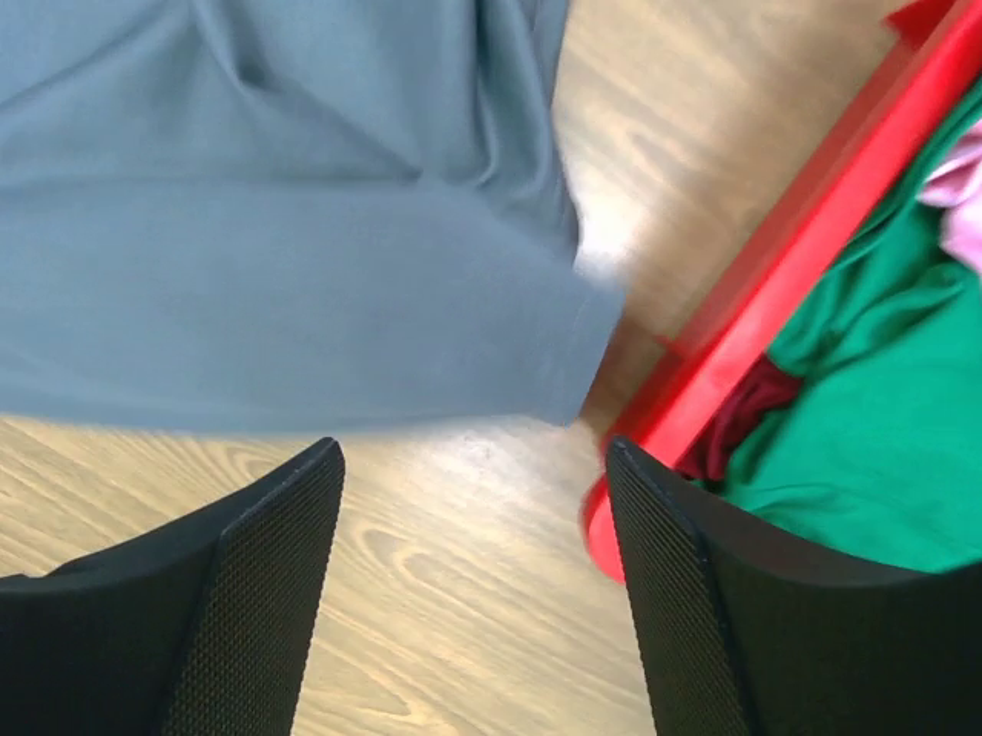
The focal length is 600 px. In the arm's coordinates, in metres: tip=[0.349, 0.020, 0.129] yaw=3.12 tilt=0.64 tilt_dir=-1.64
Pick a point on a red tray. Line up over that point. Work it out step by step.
Red tray: pixel (932, 65)
Spot straight below the gripper: (471, 356)
Gap right in the image ≈ 0.129 m
Gap up in the image ≈ 0.097 m
Image right, in the arm's axes = (cos(yaw), sin(yaw)) = (cos(3.12), sin(3.12)) = (-1.000, 0.022)
Image up, in the arm's axes = (-sin(yaw), cos(yaw)) = (-0.022, -1.000)
Move = gap right · image right + gap up · image up = 0.129 · (-1.000, 0.022) + 0.097 · (-0.022, -1.000) = (-0.131, -0.094) m
New position = tip + move = (0.349, 0.020) + (-0.131, -0.094) = (0.218, -0.074) m
Length of the move = √((-0.131)² + (-0.094)²) = 0.161 m
Lined up to begin with (within 0.02 m)? 0.161 ≥ 0.02, so no
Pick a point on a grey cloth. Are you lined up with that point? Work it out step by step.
Grey cloth: pixel (287, 215)
Spot straight below the gripper: (471, 356)
Gap right in the image ≈ -0.073 m
Gap up in the image ≈ 0.059 m
Image right, in the arm's axes = (cos(yaw), sin(yaw)) = (cos(3.12), sin(3.12)) = (-1.000, 0.022)
Image up, in the arm's axes = (-sin(yaw), cos(yaw)) = (-0.022, -1.000)
Move = gap right · image right + gap up · image up = -0.073 · (-1.000, 0.022) + 0.059 · (-0.022, -1.000) = (0.072, -0.061) m
New position = tip + move = (0.349, 0.020) + (0.072, -0.061) = (0.421, -0.041) m
Length of the move = √(0.072² + (-0.061)²) = 0.094 m
Lined up (within 0.02 m)? 0.094 ≥ 0.02, so no
